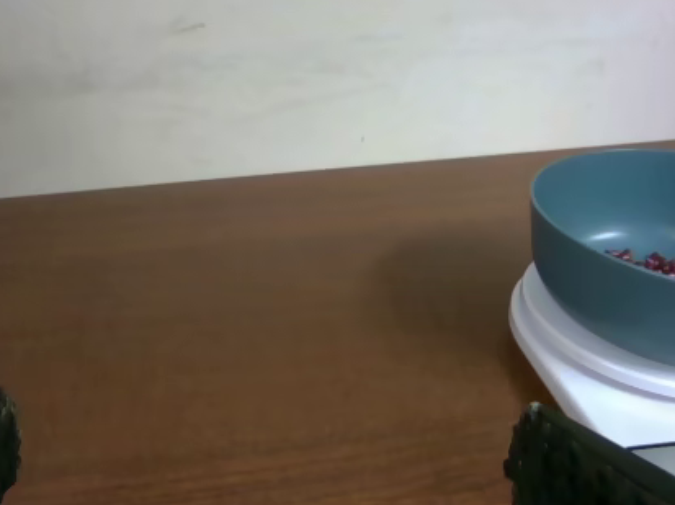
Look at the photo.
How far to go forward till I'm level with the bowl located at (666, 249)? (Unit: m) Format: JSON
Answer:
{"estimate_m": 0.248}
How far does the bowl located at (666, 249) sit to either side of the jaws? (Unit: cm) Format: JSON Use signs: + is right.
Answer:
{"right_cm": 26.6}
